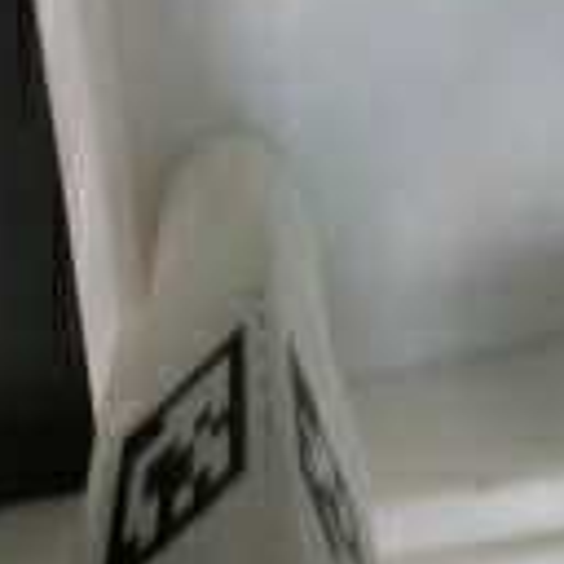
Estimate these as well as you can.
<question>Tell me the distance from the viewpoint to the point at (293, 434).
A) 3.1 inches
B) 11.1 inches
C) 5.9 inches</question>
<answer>A</answer>
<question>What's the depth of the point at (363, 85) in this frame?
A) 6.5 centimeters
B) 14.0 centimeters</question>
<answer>B</answer>
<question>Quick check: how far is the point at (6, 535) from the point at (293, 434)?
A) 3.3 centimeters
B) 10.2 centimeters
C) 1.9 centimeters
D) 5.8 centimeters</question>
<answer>B</answer>
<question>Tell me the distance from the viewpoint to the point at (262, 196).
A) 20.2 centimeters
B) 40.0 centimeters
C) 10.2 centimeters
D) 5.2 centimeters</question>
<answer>C</answer>
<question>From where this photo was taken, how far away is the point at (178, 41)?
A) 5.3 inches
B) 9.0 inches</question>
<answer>A</answer>
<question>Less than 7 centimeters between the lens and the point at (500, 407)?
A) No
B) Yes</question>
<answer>A</answer>
